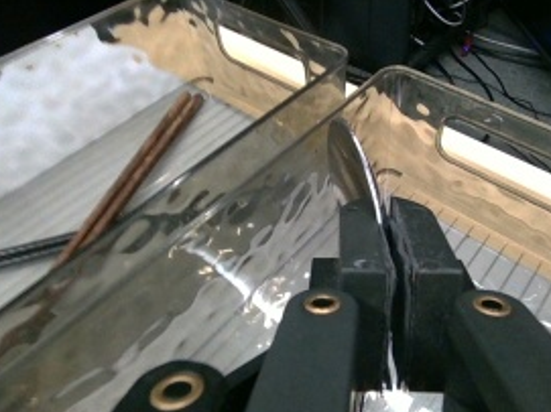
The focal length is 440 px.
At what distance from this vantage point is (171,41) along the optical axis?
33.2 cm

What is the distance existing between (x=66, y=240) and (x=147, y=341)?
0.11 metres

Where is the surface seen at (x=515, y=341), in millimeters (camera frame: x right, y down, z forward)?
(33, 19, 57)

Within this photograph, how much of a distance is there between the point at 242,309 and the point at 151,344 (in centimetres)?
5.0

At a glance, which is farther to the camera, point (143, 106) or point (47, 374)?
point (143, 106)

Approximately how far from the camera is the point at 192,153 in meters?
0.31

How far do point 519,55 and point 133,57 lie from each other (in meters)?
1.49

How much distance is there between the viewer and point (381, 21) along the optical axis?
1212 mm

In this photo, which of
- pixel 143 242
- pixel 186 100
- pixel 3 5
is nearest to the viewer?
pixel 143 242

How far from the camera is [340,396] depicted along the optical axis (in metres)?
0.05

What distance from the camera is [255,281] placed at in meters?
0.23

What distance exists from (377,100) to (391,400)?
0.480 feet

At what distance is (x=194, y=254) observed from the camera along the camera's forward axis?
0.18 m

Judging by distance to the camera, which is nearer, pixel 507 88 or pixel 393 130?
pixel 393 130

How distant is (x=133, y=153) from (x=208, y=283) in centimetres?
15.0

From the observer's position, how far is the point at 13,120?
285 mm

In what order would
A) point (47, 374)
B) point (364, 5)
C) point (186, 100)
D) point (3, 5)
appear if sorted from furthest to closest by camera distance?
point (364, 5) → point (3, 5) → point (186, 100) → point (47, 374)

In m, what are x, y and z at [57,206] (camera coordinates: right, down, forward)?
(-0.132, 0.000, 0.292)

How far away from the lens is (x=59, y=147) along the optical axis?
31.3 centimetres

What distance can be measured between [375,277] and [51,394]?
0.14 m

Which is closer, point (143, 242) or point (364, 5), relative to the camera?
point (143, 242)

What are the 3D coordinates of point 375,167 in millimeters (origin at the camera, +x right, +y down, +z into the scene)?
(63, -24, 273)

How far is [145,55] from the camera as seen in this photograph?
0.32m
